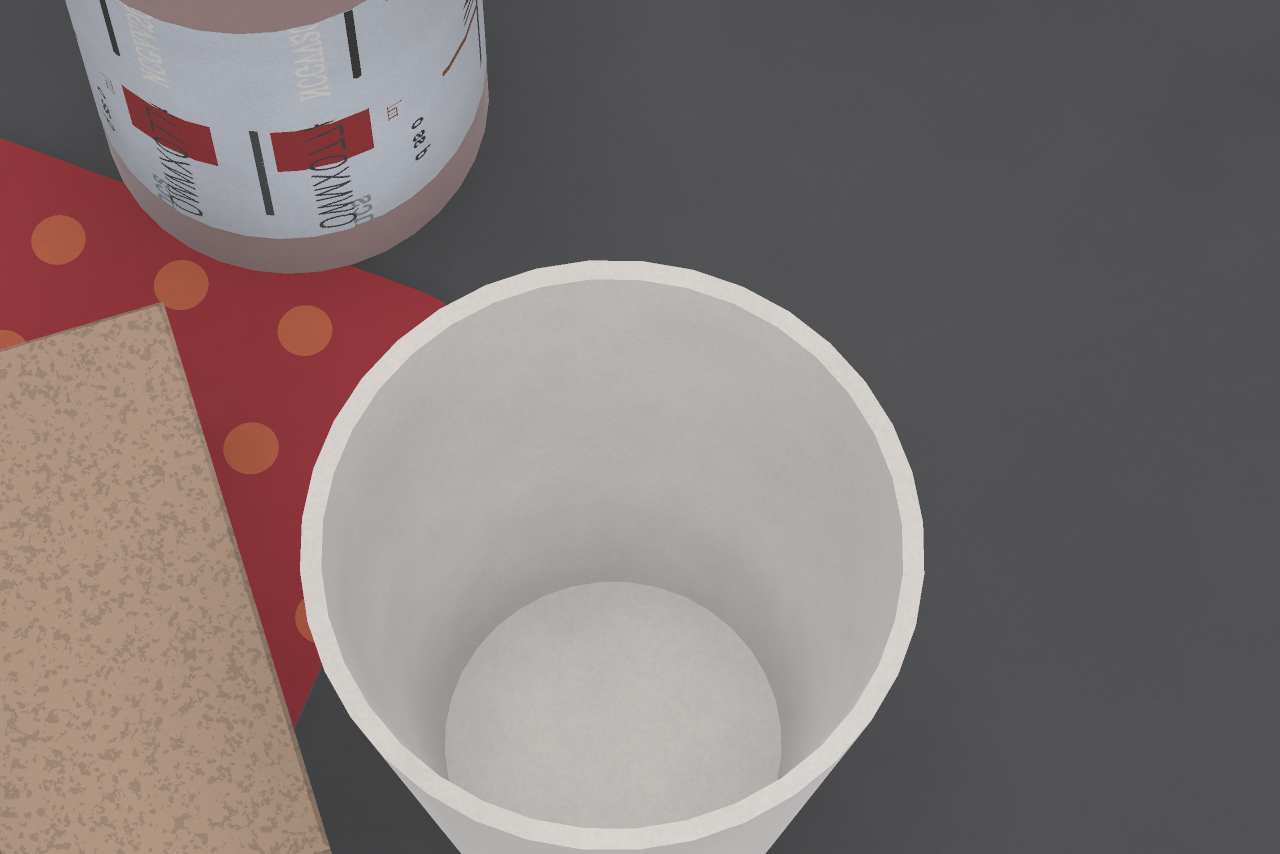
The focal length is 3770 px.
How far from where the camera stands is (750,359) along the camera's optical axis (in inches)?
21.80

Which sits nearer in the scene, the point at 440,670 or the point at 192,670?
the point at 192,670

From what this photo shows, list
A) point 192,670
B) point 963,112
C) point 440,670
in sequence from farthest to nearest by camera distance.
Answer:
point 963,112, point 440,670, point 192,670

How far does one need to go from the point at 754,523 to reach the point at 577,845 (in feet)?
0.306

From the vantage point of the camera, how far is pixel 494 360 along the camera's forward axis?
557 mm

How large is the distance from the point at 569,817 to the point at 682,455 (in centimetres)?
6.8

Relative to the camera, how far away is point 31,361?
59.1cm

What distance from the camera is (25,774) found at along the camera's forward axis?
567 mm

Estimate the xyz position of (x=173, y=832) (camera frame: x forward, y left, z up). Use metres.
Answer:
(0.564, 0.070, -0.061)

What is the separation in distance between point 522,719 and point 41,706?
0.289 feet

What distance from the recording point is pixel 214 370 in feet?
2.119

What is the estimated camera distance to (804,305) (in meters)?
0.653

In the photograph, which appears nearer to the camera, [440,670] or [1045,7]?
[440,670]

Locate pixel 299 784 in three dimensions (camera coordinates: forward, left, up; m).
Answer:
(0.566, 0.051, -0.054)

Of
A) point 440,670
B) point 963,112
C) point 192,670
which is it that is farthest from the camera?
point 963,112

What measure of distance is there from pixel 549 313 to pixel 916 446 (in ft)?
0.370

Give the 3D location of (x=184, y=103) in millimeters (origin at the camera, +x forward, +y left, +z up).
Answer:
(594, 72, 51)

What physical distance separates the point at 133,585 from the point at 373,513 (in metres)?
0.045

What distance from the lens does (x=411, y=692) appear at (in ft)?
1.944

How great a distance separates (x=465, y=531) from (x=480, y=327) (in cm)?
5.6

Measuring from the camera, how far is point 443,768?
61.4cm

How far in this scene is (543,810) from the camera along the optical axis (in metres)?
0.616

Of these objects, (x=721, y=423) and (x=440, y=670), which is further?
(x=440, y=670)
